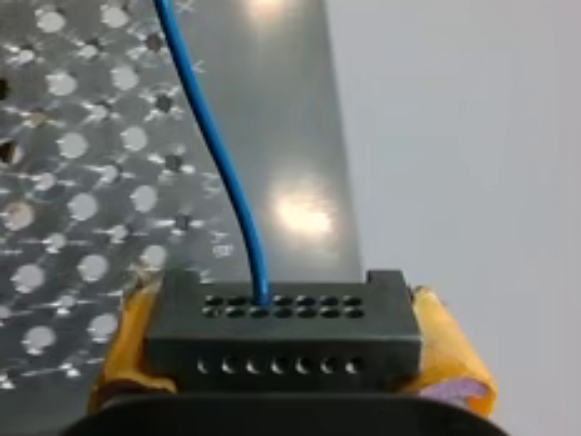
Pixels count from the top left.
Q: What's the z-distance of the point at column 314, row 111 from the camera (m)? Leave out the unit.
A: 0.261
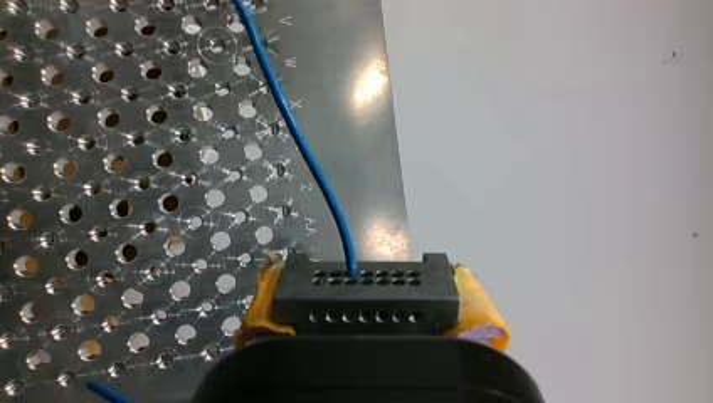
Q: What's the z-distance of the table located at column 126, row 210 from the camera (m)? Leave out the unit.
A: 0.226
